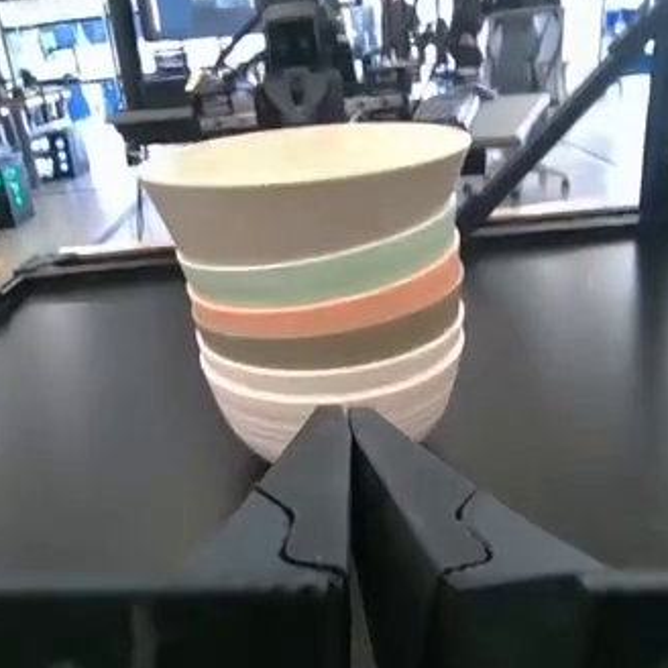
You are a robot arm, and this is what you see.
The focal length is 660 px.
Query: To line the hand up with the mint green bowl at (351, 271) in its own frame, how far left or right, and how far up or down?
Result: 0.019 m right, then 0.025 m down
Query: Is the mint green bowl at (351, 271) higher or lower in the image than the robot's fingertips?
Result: Higher
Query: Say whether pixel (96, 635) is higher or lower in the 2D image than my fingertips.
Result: Lower
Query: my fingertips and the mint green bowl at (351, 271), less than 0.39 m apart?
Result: Yes
